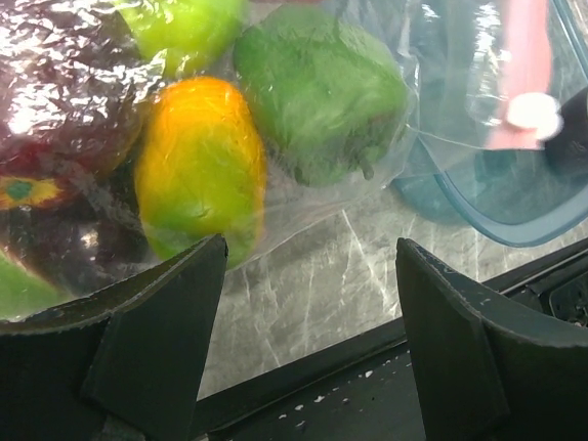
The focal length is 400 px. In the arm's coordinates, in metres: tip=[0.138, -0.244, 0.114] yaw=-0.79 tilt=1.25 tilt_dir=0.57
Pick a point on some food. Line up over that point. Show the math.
Food: pixel (201, 165)
Spot straight below the gripper: (223, 273)
Error right in the image ~ -0.039 m
Error up in the image ~ 0.029 m
Image right, in the arm's axes = (cos(yaw), sin(yaw)) = (cos(-0.79), sin(-0.79)) = (0.704, -0.710)
Image up, in the arm's axes = (-sin(yaw), cos(yaw)) = (0.710, 0.704)
Move = error right * image right + error up * image up = -0.039 * (0.704, -0.710) + 0.029 * (0.710, 0.704) = (-0.007, 0.048) m
Target = tip + move = (0.138, -0.244) + (-0.007, 0.048) = (0.131, -0.196) m
Length of the move = sqrt((-0.007)**2 + 0.048**2) = 0.049 m
Already lined up (within 0.02 m)? 0.049 >= 0.02, so no
